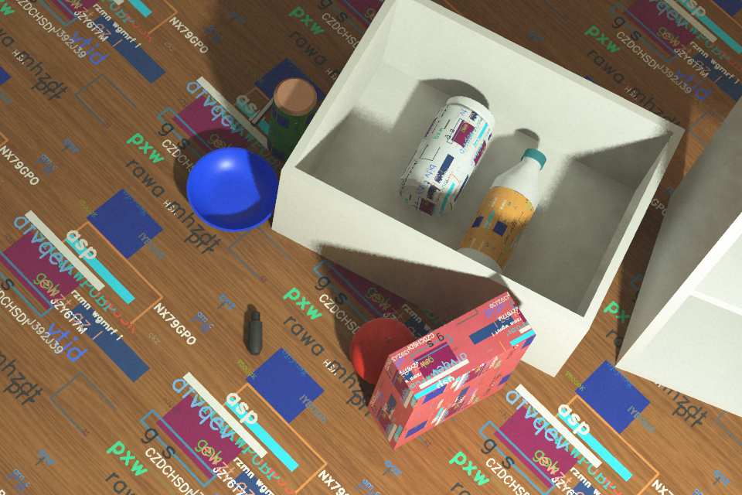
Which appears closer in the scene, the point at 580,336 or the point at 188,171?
the point at 580,336

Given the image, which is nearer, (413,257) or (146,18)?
(413,257)

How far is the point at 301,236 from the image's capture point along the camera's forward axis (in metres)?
1.95

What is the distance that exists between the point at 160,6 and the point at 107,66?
115 mm

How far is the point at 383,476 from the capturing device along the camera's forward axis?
6.136 ft

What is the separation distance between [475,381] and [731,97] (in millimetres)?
623

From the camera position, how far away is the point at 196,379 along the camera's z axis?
6.196ft

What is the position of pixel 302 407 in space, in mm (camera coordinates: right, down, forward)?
(-83, 194, 1891)

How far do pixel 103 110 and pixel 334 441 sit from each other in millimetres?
525

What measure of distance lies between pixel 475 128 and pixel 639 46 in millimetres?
318

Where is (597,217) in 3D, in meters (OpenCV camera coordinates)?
(0.295, -0.039, 2.040)

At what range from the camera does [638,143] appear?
6.453 ft

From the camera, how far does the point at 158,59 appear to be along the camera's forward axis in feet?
6.74

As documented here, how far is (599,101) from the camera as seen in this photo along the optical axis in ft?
6.34

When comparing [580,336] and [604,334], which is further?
[604,334]

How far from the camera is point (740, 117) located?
176.9 centimetres

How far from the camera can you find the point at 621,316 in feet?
6.54
